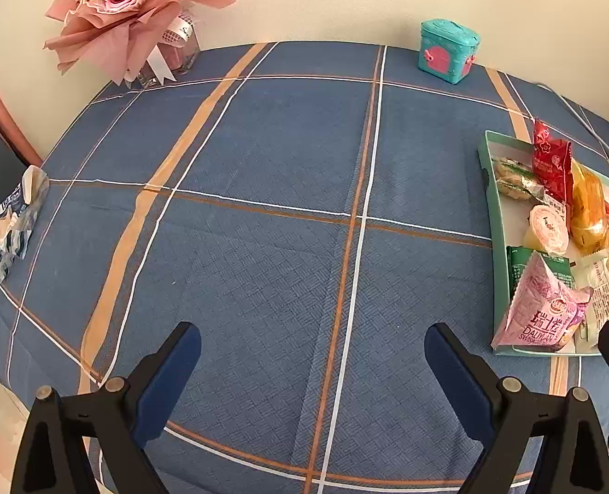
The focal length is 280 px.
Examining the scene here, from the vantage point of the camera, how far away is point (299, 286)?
8.82 inches

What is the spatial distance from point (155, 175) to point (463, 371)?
348mm

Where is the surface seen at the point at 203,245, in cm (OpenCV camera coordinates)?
(-9.3, -0.1, 25.0)

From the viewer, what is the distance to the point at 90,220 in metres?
0.284

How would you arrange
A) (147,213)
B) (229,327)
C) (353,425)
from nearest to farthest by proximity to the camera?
(353,425) < (229,327) < (147,213)

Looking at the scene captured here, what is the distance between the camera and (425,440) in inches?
6.16

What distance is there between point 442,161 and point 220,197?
0.236m

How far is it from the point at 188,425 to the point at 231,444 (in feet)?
0.126

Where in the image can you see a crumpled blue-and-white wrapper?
[17, 221]

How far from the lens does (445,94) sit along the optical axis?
320 mm

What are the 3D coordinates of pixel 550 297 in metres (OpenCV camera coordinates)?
(0.154, 0.032, 0.126)

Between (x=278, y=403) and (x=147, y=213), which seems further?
(x=147, y=213)

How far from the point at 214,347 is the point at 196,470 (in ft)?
0.357

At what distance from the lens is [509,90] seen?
32.7cm

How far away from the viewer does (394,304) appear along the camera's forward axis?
209 millimetres

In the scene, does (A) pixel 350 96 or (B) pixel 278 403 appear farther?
(A) pixel 350 96

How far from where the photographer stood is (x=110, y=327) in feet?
0.722

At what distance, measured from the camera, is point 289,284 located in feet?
0.741

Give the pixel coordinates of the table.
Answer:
(266, 207)
